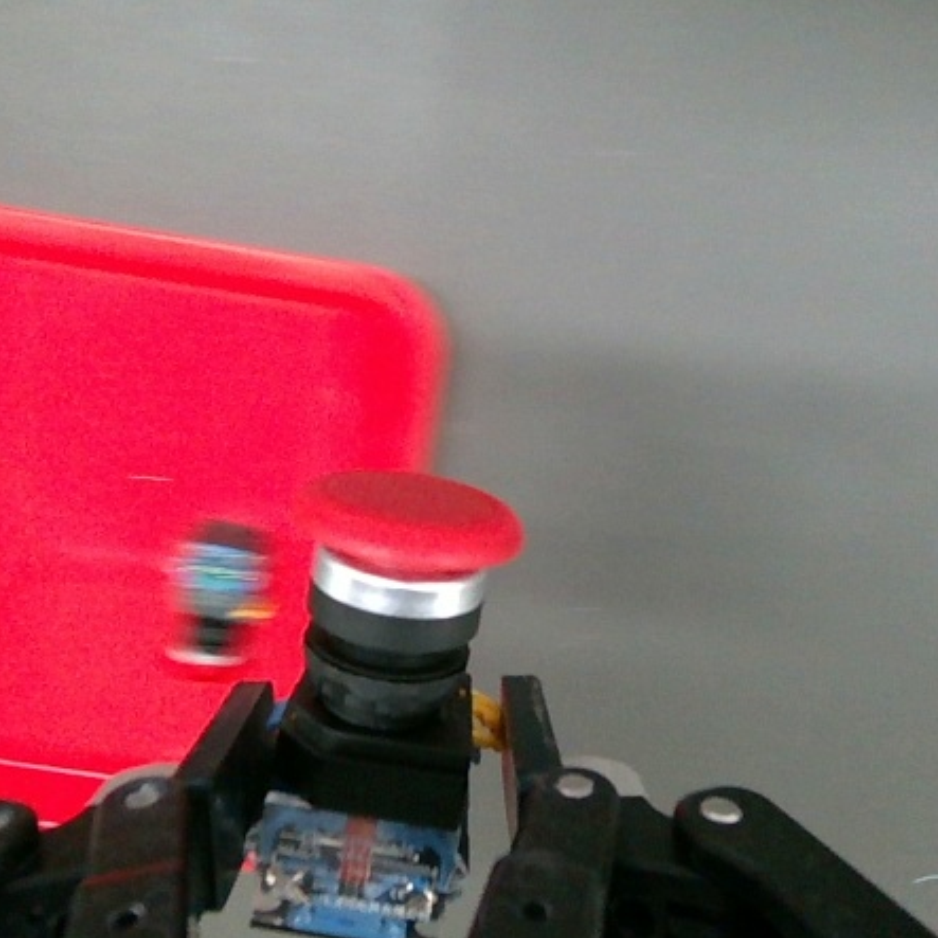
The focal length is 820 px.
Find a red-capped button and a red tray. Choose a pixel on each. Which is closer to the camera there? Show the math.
Red-capped button: pixel (401, 524), depth ≈ 14.6 cm
Red tray: pixel (47, 390), depth ≈ 39.1 cm
Depths: 14.6 < 39.1
Closer: red-capped button
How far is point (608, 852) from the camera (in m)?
0.101
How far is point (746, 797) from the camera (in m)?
0.109
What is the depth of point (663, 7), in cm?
33.9
